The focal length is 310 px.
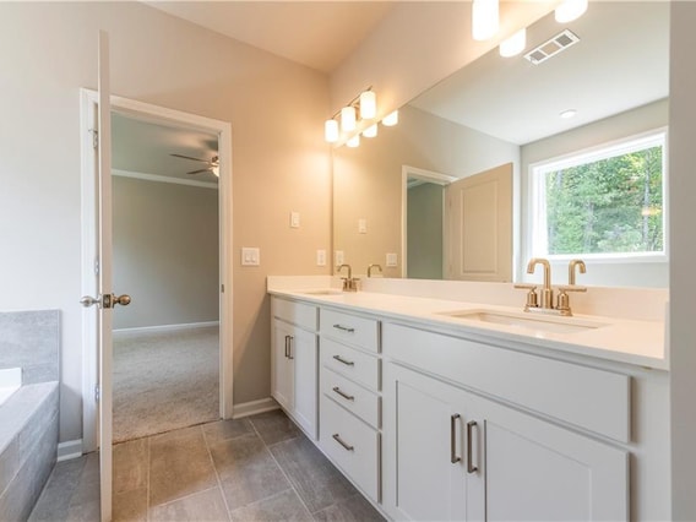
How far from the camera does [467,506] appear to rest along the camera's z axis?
0.92 meters

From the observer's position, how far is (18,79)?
1.49 metres

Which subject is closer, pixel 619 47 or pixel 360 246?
pixel 619 47

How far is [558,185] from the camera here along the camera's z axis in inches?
48.8

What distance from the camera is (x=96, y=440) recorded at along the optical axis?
1.63 meters

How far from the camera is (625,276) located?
106 centimetres

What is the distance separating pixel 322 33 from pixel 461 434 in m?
2.43

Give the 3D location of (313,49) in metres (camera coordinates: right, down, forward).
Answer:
(-0.26, -1.55, 2.24)

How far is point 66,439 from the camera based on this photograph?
1.57 metres

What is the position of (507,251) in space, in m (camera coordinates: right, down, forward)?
(0.71, -0.04, 1.41)

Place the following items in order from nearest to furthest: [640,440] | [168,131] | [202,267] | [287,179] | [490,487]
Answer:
1. [640,440]
2. [490,487]
3. [287,179]
4. [168,131]
5. [202,267]

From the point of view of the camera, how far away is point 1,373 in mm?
1455

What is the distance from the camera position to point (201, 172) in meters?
4.43

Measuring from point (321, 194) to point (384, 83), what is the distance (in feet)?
2.90

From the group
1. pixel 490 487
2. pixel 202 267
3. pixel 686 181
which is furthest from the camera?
pixel 202 267

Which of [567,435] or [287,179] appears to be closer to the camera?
[567,435]

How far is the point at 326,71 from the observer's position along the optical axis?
249 centimetres

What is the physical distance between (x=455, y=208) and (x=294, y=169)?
1264 mm

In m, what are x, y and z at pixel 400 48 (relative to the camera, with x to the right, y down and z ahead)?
(0.31, -1.30, 1.90)

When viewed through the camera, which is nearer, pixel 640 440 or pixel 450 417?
pixel 640 440

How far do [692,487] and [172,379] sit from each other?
10.3ft

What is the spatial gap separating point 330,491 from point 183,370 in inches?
85.2

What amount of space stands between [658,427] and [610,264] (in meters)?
0.65
